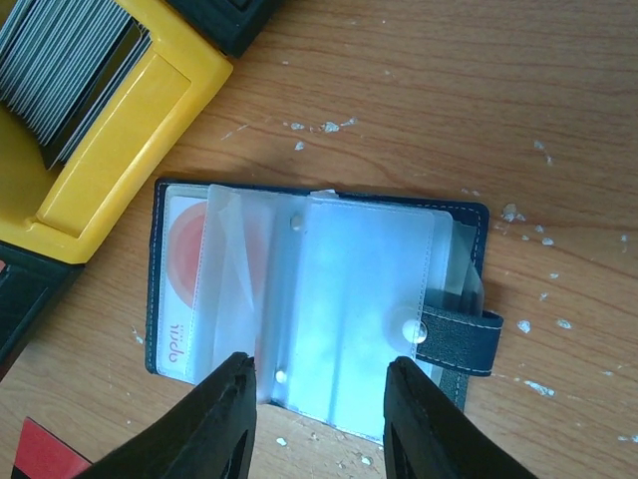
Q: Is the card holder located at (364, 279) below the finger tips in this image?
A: no
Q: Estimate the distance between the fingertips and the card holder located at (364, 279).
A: 6.6 cm
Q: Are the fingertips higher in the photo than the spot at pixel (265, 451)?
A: yes
